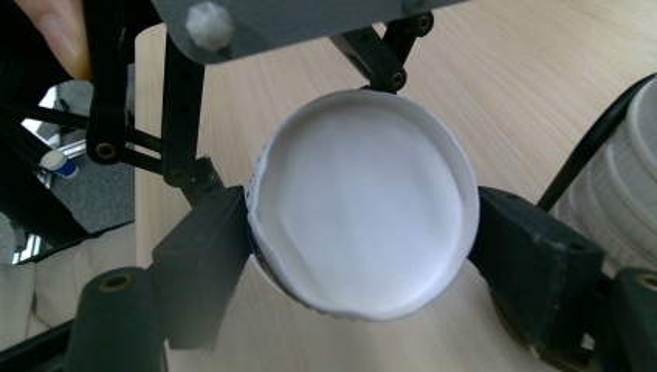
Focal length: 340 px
(1) What's the camera's distance to the surface at (24,321) (cm)? A rough figure will do.
Solution: Roughly 29 cm.
(2) Compute the depth of the surface at (98,197) in camera coordinates. (Unit: cm) A rough figure will do.
Solution: That's 117 cm.
(3) the depth at the surface at (564,202) (cm)? A rough figure will do.
Solution: About 15 cm from the camera.
(4) distance from the surface at (555,231) to the surface at (389,31) (cm)? A rough figure will do.
Solution: Roughly 9 cm in a straight line.
(5) Could you estimate how far the surface at (402,196) is from the camera (cm)? A rough figure will do.
Solution: 8 cm, roughly.
(6) From this vantage point, how far off is the surface at (389,31) (cm)? A rough figure will do.
Solution: Looks like 13 cm.
